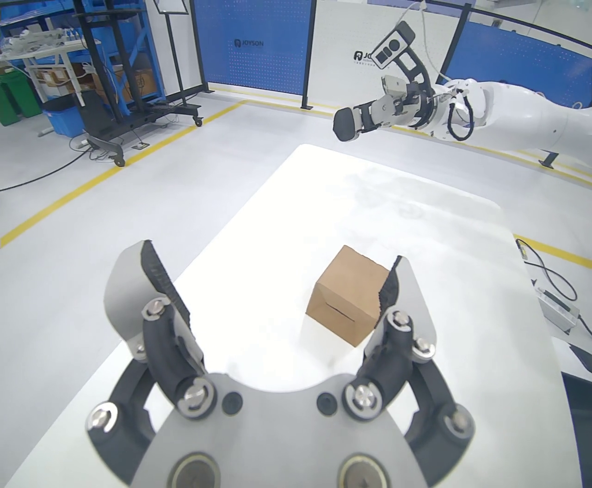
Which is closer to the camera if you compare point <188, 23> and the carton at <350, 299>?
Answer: The carton at <350, 299>.
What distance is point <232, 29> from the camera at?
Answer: 2.57 m.
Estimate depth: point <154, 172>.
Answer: 1.66 m.
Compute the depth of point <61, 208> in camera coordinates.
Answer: 1.34 m.
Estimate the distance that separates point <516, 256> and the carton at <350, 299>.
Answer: 0.48 m.
